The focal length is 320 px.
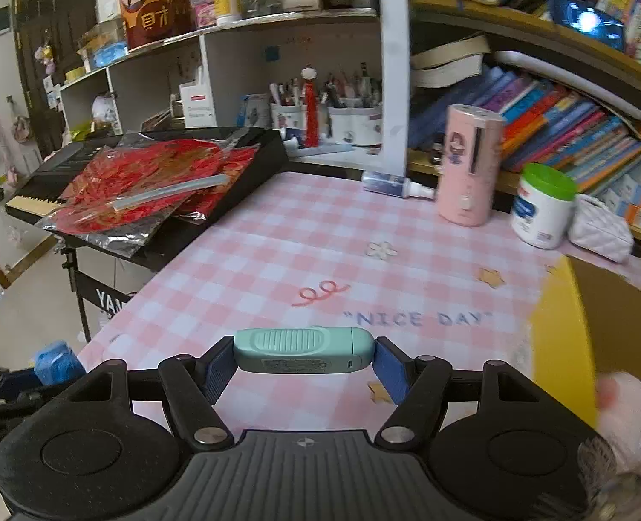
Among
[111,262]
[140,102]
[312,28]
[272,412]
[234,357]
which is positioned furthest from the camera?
[111,262]

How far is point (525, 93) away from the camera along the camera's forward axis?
41.6cm

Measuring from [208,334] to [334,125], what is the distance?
568 mm

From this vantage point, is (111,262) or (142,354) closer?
(142,354)

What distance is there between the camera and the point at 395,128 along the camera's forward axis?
48.0cm

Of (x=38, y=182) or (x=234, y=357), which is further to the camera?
(x=38, y=182)

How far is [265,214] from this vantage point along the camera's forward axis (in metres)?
0.480

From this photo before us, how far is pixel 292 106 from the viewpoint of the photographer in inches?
27.99

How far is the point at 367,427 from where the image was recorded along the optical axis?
22.3cm

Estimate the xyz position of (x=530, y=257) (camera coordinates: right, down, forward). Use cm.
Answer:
(29.9, -0.6, 38.1)

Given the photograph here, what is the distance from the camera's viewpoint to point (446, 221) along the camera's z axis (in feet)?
1.485

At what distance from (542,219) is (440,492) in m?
0.451

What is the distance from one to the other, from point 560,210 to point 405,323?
289 mm

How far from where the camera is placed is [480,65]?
1.299 feet

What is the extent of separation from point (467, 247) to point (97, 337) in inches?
18.83

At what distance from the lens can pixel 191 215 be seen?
1.393ft

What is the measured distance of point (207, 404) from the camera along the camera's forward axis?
67 millimetres

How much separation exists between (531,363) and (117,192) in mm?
620

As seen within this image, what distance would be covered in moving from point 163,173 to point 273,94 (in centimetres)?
36.6

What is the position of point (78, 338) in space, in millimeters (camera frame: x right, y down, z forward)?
(-1191, 381, 1204)

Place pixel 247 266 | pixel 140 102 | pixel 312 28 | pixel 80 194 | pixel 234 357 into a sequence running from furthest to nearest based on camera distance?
pixel 140 102 → pixel 312 28 → pixel 80 194 → pixel 247 266 → pixel 234 357

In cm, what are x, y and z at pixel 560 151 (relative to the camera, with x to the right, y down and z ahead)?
(44.9, -20.4, 44.2)
